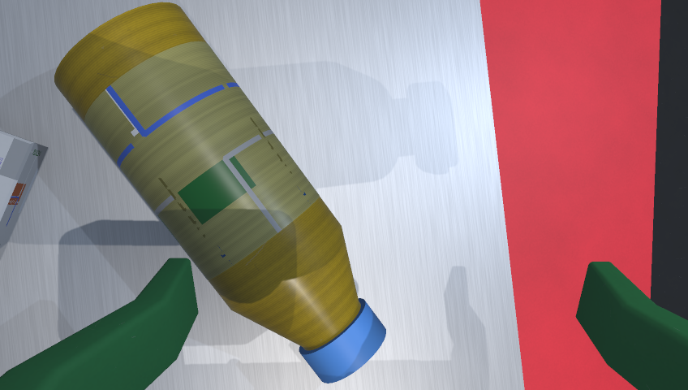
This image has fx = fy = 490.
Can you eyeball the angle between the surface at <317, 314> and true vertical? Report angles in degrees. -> 66°.
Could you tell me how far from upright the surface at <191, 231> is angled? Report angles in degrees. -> 44°.
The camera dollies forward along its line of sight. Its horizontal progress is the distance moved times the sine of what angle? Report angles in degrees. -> 12°.
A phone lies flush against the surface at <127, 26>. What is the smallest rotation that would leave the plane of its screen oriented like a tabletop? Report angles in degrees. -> 12°.
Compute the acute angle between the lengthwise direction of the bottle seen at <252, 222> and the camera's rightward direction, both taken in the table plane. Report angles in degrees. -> 53°.
